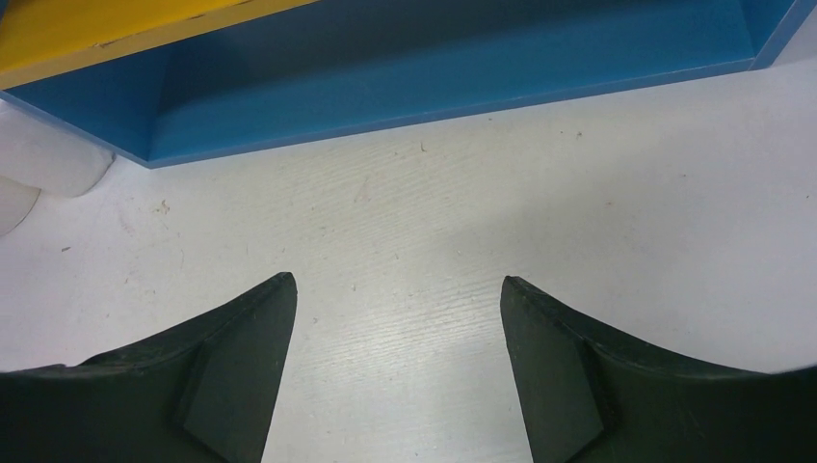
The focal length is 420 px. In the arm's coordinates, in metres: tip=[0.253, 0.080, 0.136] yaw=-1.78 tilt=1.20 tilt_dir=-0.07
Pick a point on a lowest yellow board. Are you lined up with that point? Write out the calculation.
Lowest yellow board: pixel (64, 36)
Spot straight below the gripper: (468, 318)
Error right in the image ~ -0.225 m
Error up in the image ~ 0.169 m
Image right, in the arm's axes = (cos(yaw), sin(yaw)) = (cos(-1.78), sin(-1.78)) = (-0.208, -0.978)
Image up, in the arm's axes = (-sin(yaw), cos(yaw)) = (0.978, -0.208)
Move = error right * image right + error up * image up = -0.225 * (-0.208, -0.978) + 0.169 * (0.978, -0.208) = (0.212, 0.185) m
Goal = tip + move = (0.253, 0.080) + (0.212, 0.185) = (0.465, 0.265) m
Distance to move = sqrt(0.212**2 + 0.185**2) = 0.281 m
Lined up (within 0.02 m)? 0.281 >= 0.02, so no
